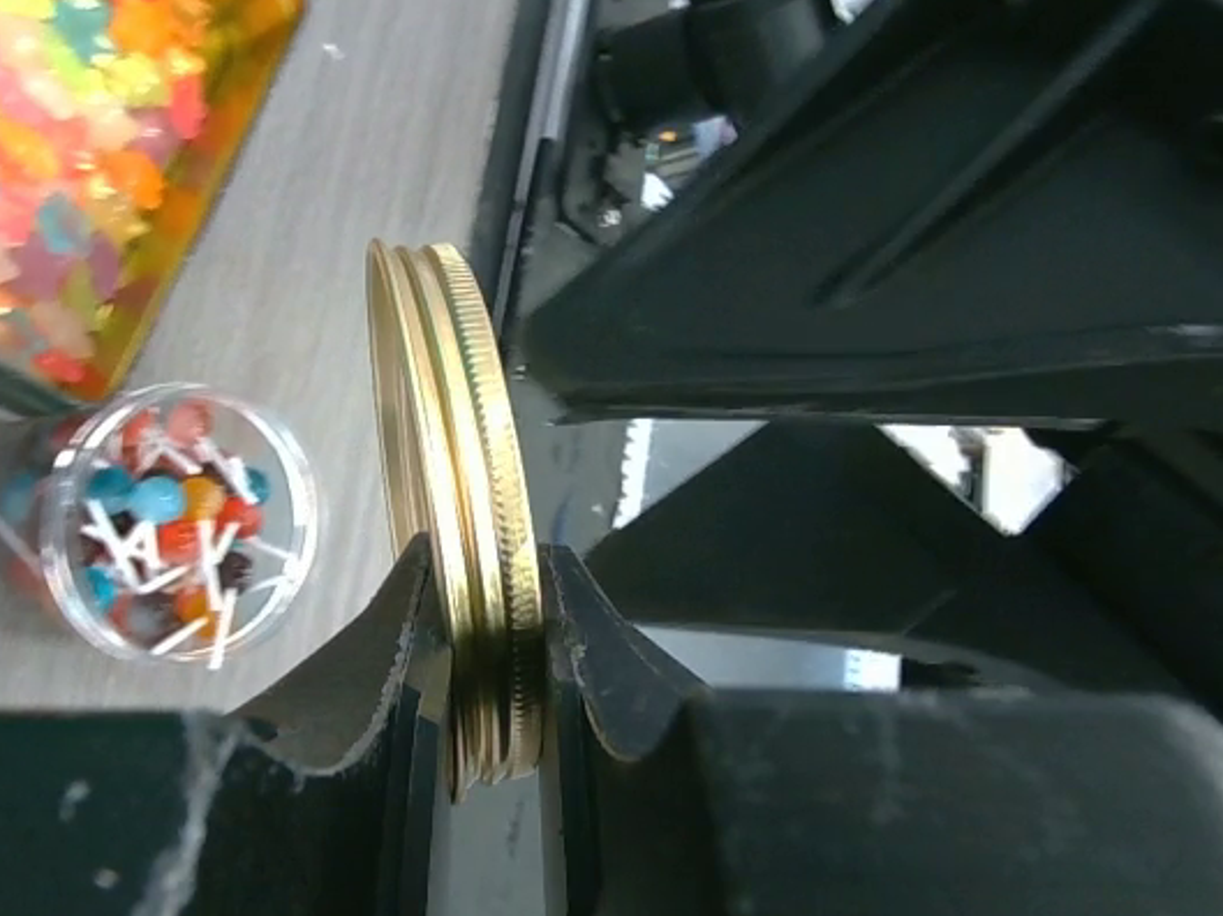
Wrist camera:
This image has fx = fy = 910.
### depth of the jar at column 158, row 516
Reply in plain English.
Seen from the camera, the jar at column 158, row 516 lies at a depth of 26.7 centimetres.

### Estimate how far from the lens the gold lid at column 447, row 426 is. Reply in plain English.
The gold lid at column 447, row 426 sits 10.4 centimetres from the camera.

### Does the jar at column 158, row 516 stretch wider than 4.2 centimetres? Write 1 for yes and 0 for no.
1

